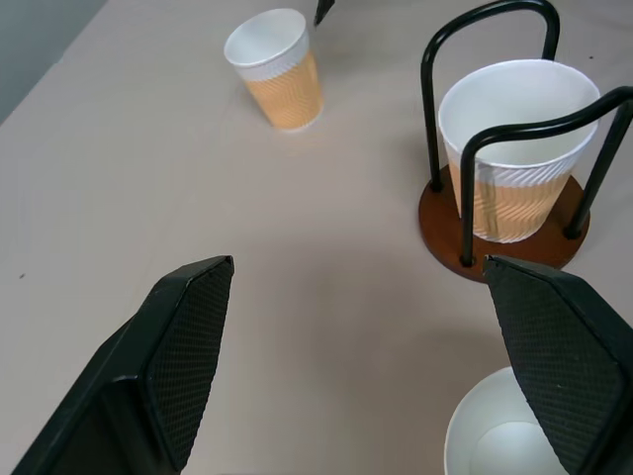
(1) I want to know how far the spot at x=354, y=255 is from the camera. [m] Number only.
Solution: 0.283
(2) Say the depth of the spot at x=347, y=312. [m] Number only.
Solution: 0.262
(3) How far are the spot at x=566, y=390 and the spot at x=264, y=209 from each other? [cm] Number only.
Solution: 28.0
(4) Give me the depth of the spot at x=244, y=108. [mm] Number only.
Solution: 408
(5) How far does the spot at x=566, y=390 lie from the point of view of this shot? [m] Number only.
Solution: 0.071
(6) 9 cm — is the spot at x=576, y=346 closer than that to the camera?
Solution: yes
